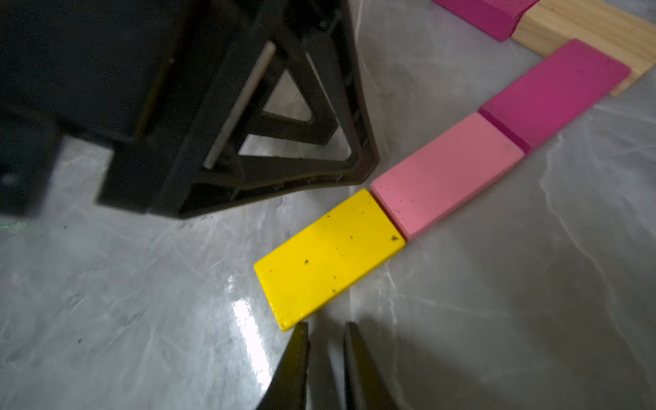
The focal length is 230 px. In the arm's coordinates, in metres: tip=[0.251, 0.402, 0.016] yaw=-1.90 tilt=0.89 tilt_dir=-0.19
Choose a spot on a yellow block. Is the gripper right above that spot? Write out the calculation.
Yellow block: at (330, 256)
Spot straight below the gripper: (330, 334)
Offset right in the picture ~ 0.002 m
Offset up in the picture ~ 0.028 m
Picture right, in the arm's axes = (cos(yaw), sin(yaw)) = (cos(-1.90), sin(-1.90)) = (-0.323, -0.946)
Picture up, in the arm's axes = (-sin(yaw), cos(yaw)) = (0.946, -0.323)
Move = offset right * picture right + offset up * picture up = 0.002 * (-0.323, -0.946) + 0.028 * (0.946, -0.323) = (0.026, -0.011) m
Target = tip + move = (0.251, 0.402) + (0.026, -0.011) = (0.277, 0.391) m
Distance to move = sqrt(0.026**2 + (-0.011)**2) = 0.028 m
Lined up (within 0.02 m)? 0.028 >= 0.02, so no
